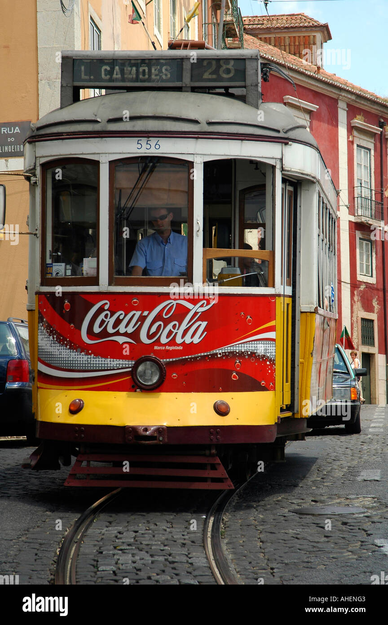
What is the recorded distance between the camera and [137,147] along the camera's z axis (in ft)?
23.6

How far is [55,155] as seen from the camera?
7.46m

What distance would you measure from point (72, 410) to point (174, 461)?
0.92 meters

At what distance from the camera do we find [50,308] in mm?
7422

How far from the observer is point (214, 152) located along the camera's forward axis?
728cm

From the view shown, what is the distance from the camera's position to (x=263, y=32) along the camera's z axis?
39.8m

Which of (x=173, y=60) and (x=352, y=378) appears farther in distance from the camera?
(x=352, y=378)

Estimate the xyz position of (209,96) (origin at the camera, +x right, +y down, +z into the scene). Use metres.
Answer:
(0.14, -1.86, 7.62)

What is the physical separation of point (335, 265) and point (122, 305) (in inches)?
183

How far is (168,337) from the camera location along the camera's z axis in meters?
7.10

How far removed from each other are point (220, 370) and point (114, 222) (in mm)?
1491

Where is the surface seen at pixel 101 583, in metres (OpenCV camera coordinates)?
(-0.51, 1.50, 4.89)

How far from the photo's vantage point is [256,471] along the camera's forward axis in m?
9.84

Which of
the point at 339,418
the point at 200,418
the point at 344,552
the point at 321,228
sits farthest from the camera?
the point at 339,418

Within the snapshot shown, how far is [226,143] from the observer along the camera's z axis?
730 centimetres

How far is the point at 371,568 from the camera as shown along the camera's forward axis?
533 centimetres

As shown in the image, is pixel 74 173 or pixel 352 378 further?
pixel 352 378

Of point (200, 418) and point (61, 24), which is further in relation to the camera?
point (61, 24)

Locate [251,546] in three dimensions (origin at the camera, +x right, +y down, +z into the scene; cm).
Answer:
(39, 159, 601)

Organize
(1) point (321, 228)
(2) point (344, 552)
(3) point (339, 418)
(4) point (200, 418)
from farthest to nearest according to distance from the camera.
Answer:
(3) point (339, 418) → (1) point (321, 228) → (4) point (200, 418) → (2) point (344, 552)

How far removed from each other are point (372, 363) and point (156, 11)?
1773 cm

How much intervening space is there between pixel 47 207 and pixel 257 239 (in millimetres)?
1843
